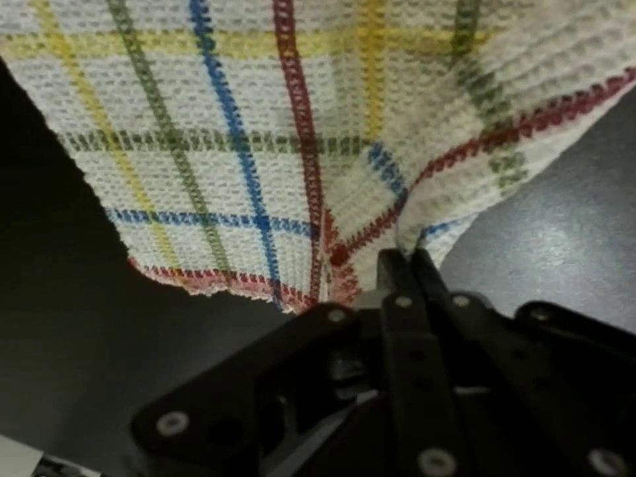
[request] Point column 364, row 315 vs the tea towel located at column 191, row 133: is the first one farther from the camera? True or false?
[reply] False
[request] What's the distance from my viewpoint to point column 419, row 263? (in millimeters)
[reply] 155 mm
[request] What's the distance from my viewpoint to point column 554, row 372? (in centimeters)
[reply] 9.2 cm
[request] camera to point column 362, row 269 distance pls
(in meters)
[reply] 0.176 m
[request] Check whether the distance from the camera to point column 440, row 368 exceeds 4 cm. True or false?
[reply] True
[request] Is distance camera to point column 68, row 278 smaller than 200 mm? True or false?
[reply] False
